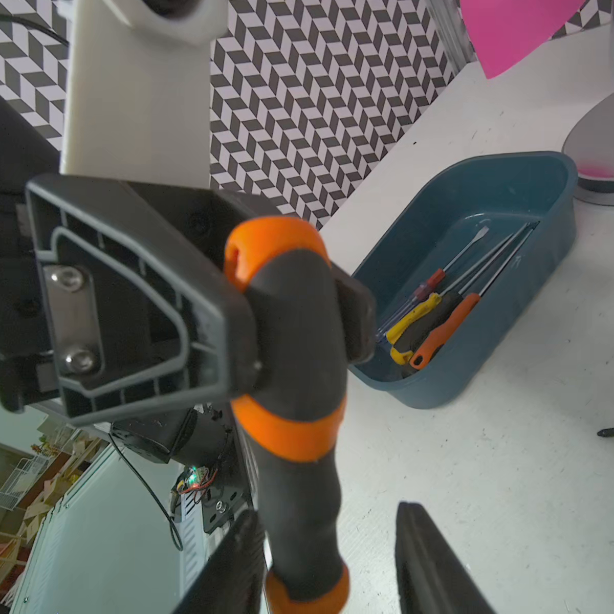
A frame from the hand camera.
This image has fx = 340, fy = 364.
Should you shift left or right to be lined up with the storage box located at column 479, row 336?
Answer:
Right.
How far ahead of your fingertips is the storage box located at column 479, row 336, counting only the way the gripper faces?
Answer:
That'd be 16.5 centimetres.
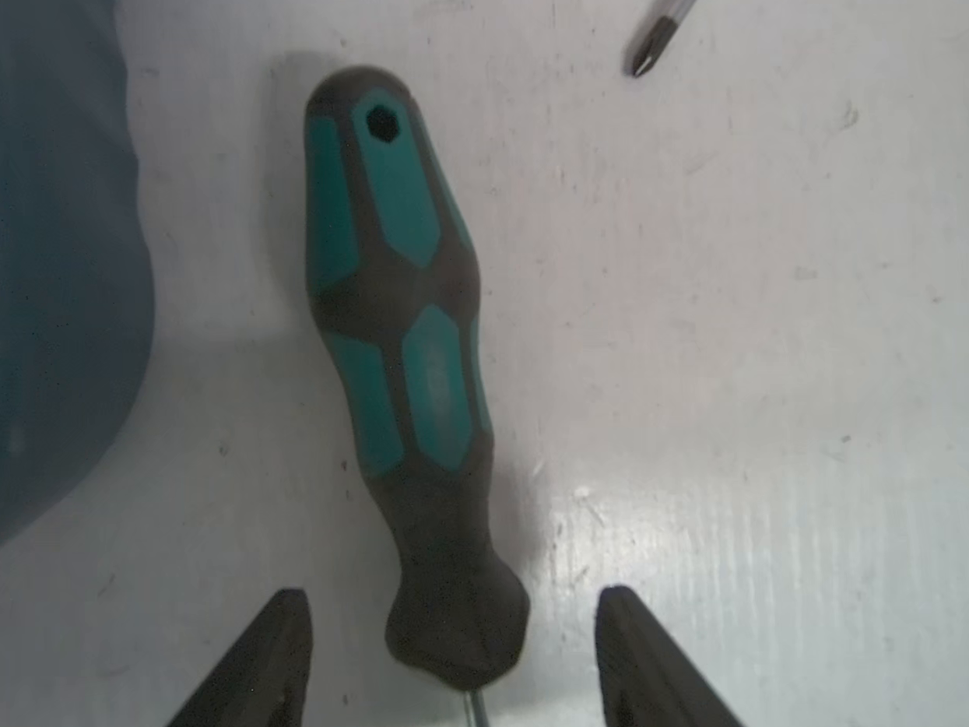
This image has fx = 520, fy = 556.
How far ahead of your fingertips is the teal-and-black screwdriver located at column 395, row 329, counting only the way the gripper faces?
Answer:
That'd be 1.0 centimetres.
